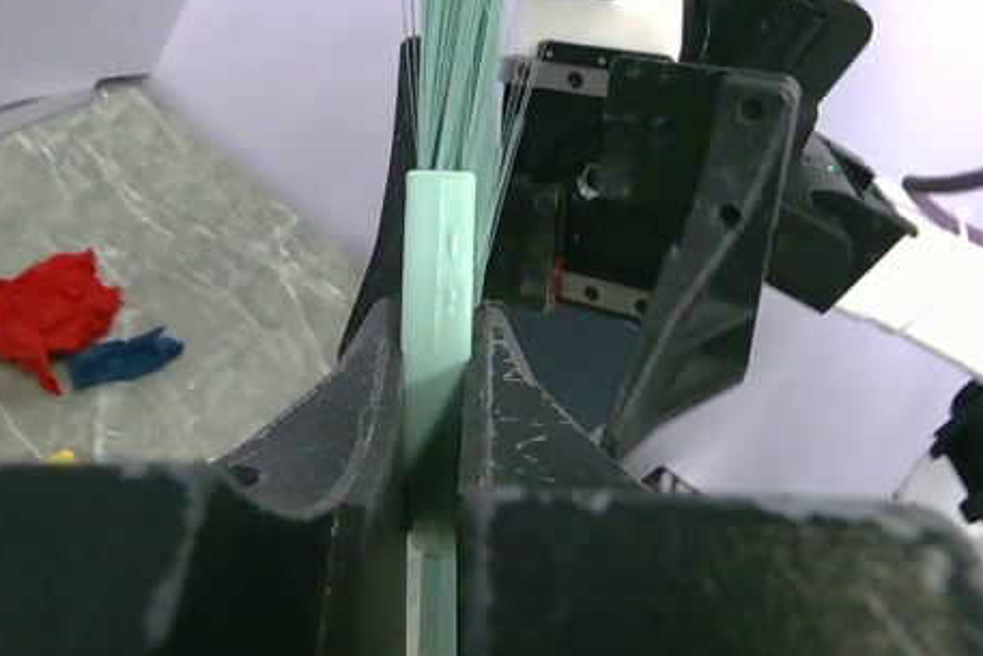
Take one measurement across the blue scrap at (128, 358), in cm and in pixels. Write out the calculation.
Real size ≈ 8.2 cm
Edge pixels: (70, 374), (180, 344)
Size in pixels = √((180 − 70)² + (374 − 344)²) = 114 px
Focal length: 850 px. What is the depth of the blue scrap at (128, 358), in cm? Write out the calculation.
Depth = focal length × real size / size in pixels = 850 × 8.2 / 114 = 61.1 cm
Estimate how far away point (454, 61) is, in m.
0.13
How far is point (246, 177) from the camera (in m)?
0.88
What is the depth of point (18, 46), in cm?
70.3
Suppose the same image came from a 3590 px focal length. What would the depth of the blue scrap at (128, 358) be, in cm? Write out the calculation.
Depth = focal length × real size / size in pixels = 3590 × 8.2 / 114 = 258.2 cm
